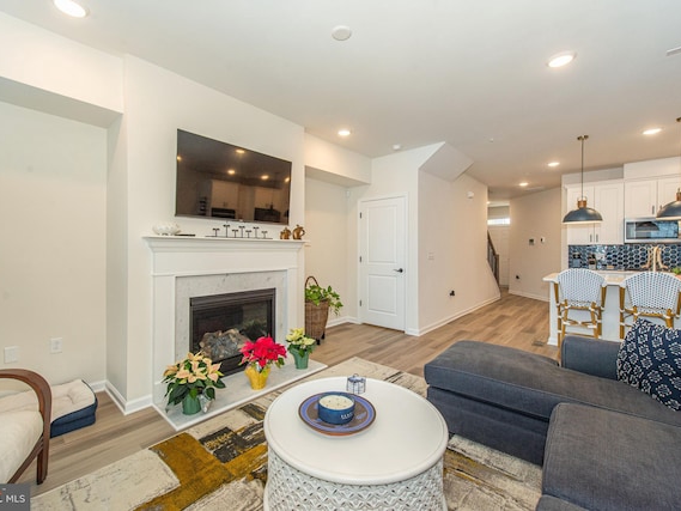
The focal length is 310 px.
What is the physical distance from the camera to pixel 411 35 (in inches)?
88.4

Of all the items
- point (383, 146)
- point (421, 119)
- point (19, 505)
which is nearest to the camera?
point (19, 505)

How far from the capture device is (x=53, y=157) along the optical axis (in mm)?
2523

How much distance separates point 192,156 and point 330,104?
151 cm

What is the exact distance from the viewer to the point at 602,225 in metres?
5.50

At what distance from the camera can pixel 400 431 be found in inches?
58.4

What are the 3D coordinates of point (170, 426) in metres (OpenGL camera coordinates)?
(-1.23, -1.24, -2.22)

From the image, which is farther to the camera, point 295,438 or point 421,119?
point 421,119

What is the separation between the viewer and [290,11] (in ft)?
6.56

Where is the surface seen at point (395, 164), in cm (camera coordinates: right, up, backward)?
(86, 144, -498)

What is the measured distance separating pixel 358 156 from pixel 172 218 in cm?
311

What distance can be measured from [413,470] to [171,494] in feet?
4.20

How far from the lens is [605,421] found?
1.52 meters

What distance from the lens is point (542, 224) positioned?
26.1ft

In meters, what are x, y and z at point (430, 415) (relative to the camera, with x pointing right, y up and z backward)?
(0.45, -0.82, -1.61)

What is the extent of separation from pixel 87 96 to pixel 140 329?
185 cm

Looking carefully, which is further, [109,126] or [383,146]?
[383,146]

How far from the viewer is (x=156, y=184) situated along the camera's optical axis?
2.61 metres

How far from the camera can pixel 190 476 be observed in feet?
5.64

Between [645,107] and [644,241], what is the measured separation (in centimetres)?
279

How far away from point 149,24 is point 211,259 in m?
1.81

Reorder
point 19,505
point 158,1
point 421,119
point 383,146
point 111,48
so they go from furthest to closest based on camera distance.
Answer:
point 383,146 > point 421,119 > point 111,48 > point 158,1 > point 19,505

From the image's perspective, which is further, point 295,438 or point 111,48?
point 111,48
